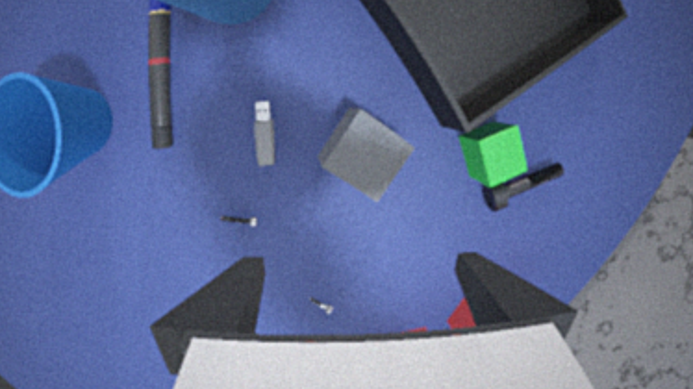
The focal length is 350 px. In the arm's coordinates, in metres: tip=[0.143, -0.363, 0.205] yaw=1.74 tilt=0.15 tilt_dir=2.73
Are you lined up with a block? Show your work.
Block: at (364, 152)
Where the gripper would land: (329, 183)
Error right in the picture ~ 0.017 m
Error up in the picture ~ 0.027 m
Picture right, in the arm's axes = (cos(yaw), sin(yaw)) = (cos(1.74), sin(1.74)) = (-0.168, 0.986)
Picture up, in the arm's axes = (-sin(yaw), cos(yaw)) = (-0.986, -0.168)
Move = error right * picture right + error up * picture up = 0.017 * (-0.168, 0.986) + 0.027 * (-0.986, -0.168) = (-0.029, 0.012) m
Goal = tip + move = (0.143, -0.363) + (-0.029, 0.012) = (0.114, -0.351) m
Distance to move = sqrt((-0.029)**2 + 0.012**2) = 0.031 m
Lined up (within 0.02 m)? 0.031 >= 0.02, so no
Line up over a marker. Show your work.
Marker: at (160, 73)
Where the gripper would land: (329, 183)
Error right in the picture ~ -0.107 m
Error up in the picture ~ 0.080 m
Picture right, in the arm's axes = (cos(yaw), sin(yaw)) = (cos(1.74), sin(1.74)) = (-0.168, 0.986)
Picture up, in the arm's axes = (-sin(yaw), cos(yaw)) = (-0.986, -0.168)
Move = error right * picture right + error up * picture up = -0.107 * (-0.168, 0.986) + 0.080 * (-0.986, -0.168) = (-0.061, -0.119) m
Goal = tip + move = (0.143, -0.363) + (-0.061, -0.119) = (0.082, -0.482) m
Distance to move = sqrt((-0.061)**2 + (-0.119)**2) = 0.134 m
Already lined up (within 0.02 m)? 0.134 >= 0.02, so no
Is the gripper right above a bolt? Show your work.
Bolt: at (236, 219)
Where the gripper would land: (329, 183)
Error right in the picture ~ -0.065 m
Error up in the picture ~ -0.022 m
Picture right, in the arm's axes = (cos(yaw), sin(yaw)) = (cos(1.74), sin(1.74)) = (-0.168, 0.986)
Picture up, in the arm's axes = (-sin(yaw), cos(yaw)) = (-0.986, -0.168)
Move = error right * picture right + error up * picture up = -0.065 * (-0.168, 0.986) + (-0.022) * (-0.986, -0.168) = (0.033, -0.060) m
Goal = tip + move = (0.143, -0.363) + (0.033, -0.060) = (0.176, -0.423) m
Distance to move = sqrt(0.033**2 + (-0.060)**2) = 0.068 m
Lined up (within 0.02 m)? 0.068 >= 0.02, so no
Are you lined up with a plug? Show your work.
Plug: at (264, 134)
Where the gripper would land: (329, 183)
Error right in the picture ~ -0.041 m
Error up in the picture ~ 0.037 m
Picture right, in the arm's axes = (cos(yaw), sin(yaw)) = (cos(1.74), sin(1.74)) = (-0.168, 0.986)
Picture up, in the arm's axes = (-sin(yaw), cos(yaw)) = (-0.986, -0.168)
Move = error right * picture right + error up * picture up = -0.041 * (-0.168, 0.986) + 0.037 * (-0.986, -0.168) = (-0.030, -0.047) m
Goal = tip + move = (0.143, -0.363) + (-0.030, -0.047) = (0.113, -0.410) m
Distance to move = sqrt((-0.030)**2 + (-0.047)**2) = 0.056 m
Lined up (within 0.02 m)? 0.056 >= 0.02, so no
